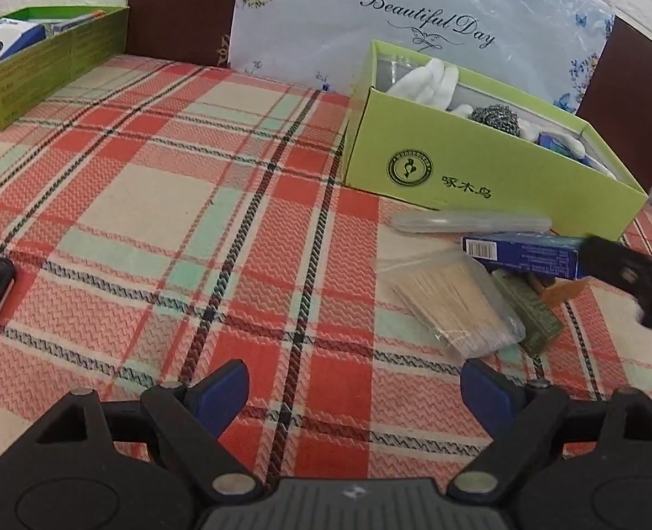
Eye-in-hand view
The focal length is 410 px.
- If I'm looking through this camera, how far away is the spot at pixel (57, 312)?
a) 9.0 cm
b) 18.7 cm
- b) 18.7 cm
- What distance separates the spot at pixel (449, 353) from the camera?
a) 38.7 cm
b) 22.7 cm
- b) 22.7 cm
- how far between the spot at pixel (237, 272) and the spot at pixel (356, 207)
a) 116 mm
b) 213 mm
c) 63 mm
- a) 116 mm
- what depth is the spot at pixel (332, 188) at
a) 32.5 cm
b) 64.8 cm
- a) 32.5 cm
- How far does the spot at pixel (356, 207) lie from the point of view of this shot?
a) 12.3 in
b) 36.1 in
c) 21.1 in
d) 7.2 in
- a) 12.3 in
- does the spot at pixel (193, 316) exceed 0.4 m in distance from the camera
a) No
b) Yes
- a) No
